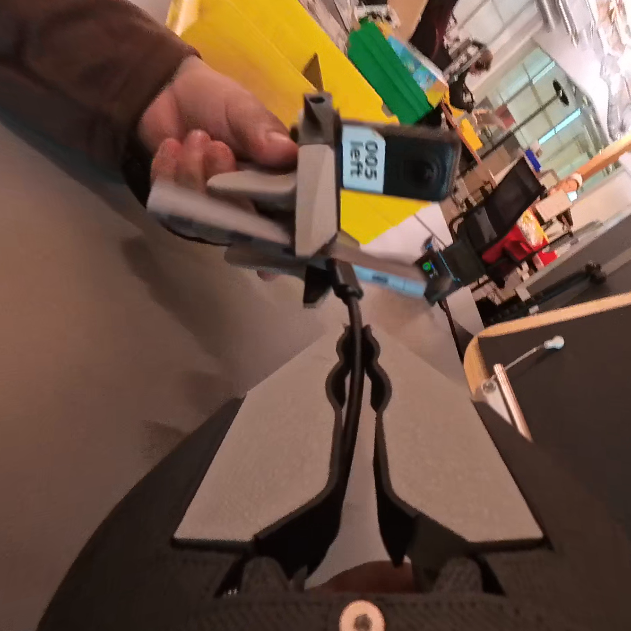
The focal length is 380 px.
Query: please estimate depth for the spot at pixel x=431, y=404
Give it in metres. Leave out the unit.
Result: 0.089
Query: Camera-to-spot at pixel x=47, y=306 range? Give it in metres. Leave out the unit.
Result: 0.212
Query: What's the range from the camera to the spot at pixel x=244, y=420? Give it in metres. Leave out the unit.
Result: 0.089
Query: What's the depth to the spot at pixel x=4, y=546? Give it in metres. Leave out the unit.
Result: 0.147
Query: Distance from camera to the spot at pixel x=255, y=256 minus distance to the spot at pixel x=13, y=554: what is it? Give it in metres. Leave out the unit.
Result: 0.057
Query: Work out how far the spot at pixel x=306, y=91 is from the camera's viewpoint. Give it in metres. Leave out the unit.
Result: 0.374
